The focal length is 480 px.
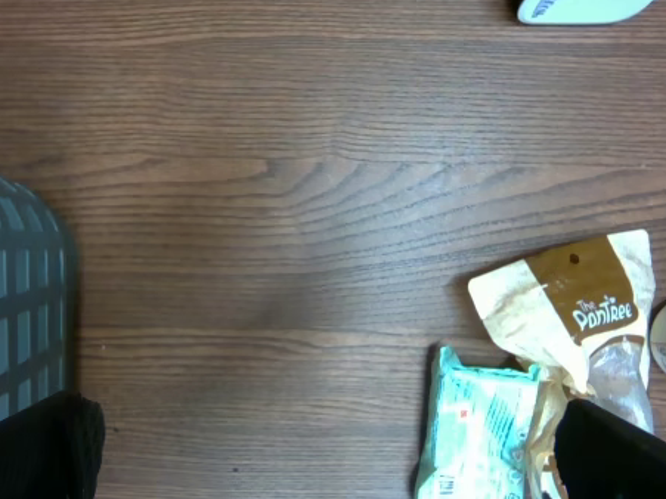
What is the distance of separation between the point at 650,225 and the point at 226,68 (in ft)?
1.092

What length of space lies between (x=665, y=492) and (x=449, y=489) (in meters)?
0.303

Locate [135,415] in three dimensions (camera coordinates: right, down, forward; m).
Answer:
(-0.144, 0.120, 0.343)

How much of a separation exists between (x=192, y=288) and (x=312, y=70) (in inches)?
7.05

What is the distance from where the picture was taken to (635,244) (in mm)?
353

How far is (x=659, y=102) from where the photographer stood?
358 millimetres

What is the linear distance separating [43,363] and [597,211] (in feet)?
1.259

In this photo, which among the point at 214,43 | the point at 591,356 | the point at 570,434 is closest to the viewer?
the point at 570,434

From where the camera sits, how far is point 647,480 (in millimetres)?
71

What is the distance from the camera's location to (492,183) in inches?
13.88

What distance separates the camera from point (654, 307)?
0.361 meters

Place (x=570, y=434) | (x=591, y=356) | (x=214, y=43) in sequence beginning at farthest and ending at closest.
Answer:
(x=214, y=43) → (x=591, y=356) → (x=570, y=434)

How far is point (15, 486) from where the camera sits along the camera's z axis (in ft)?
0.239

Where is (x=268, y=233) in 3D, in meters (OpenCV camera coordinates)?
(-0.047, -0.011, 0.345)

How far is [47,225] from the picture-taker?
0.289m

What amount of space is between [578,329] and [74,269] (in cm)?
34.0

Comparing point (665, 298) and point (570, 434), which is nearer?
point (570, 434)

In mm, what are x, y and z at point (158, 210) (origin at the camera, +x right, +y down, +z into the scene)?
(-125, -28, 341)

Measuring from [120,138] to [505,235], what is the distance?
0.942ft

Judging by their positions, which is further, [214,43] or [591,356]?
[214,43]

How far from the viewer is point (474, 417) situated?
0.329 meters

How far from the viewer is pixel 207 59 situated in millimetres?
340
